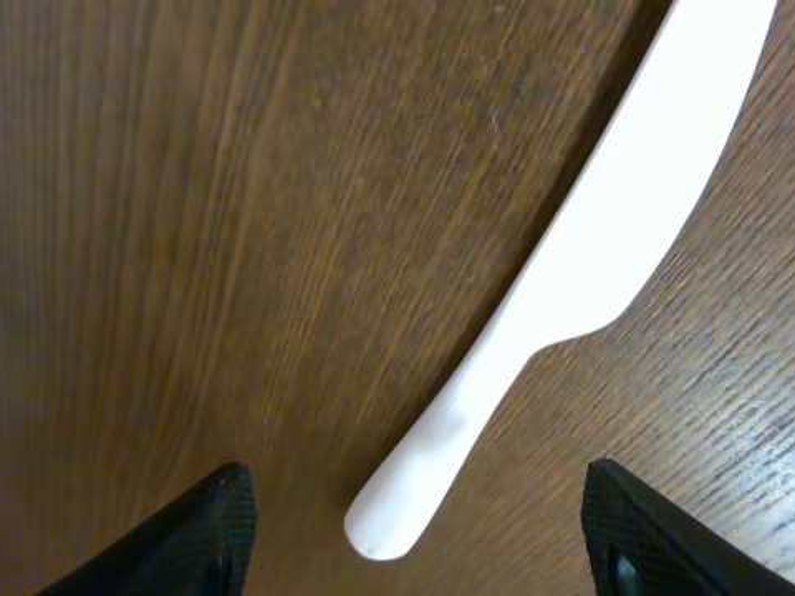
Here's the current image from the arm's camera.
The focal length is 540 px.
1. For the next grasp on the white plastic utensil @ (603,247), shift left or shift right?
right
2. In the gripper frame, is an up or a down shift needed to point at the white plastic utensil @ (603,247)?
up
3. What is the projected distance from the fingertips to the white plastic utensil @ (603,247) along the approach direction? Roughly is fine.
31 mm
